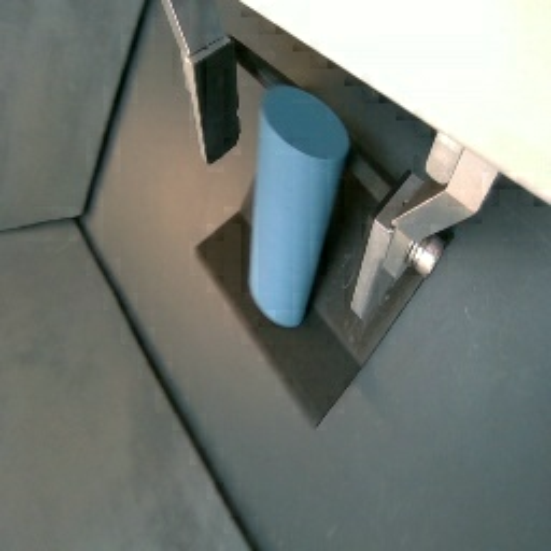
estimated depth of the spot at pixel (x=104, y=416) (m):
0.299
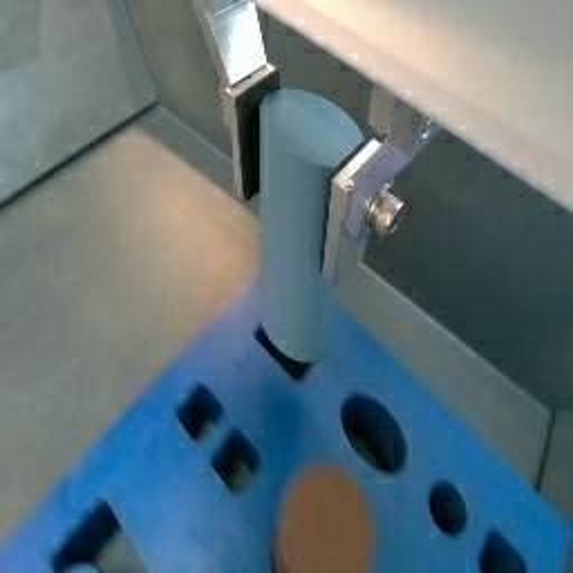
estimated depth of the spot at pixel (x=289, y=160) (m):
0.124
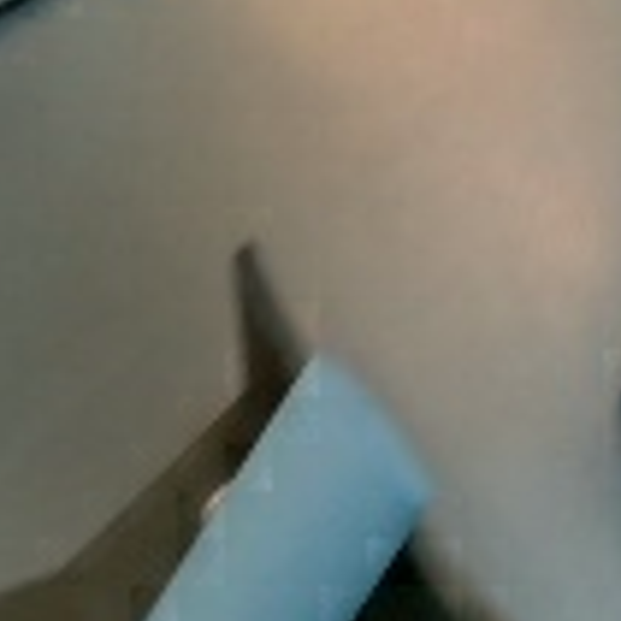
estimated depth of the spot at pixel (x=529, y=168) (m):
0.371
